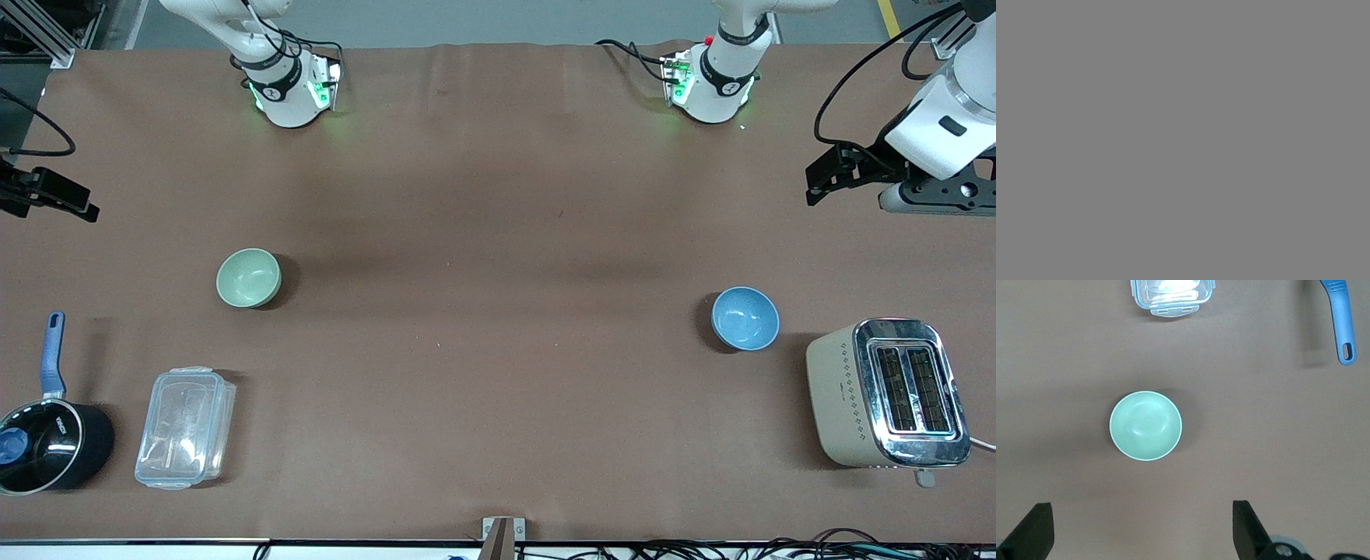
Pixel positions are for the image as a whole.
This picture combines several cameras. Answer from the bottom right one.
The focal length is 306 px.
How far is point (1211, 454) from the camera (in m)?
0.630
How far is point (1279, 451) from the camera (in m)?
0.629
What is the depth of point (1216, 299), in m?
0.579
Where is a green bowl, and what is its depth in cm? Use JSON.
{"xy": [1145, 426], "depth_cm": 61.3}
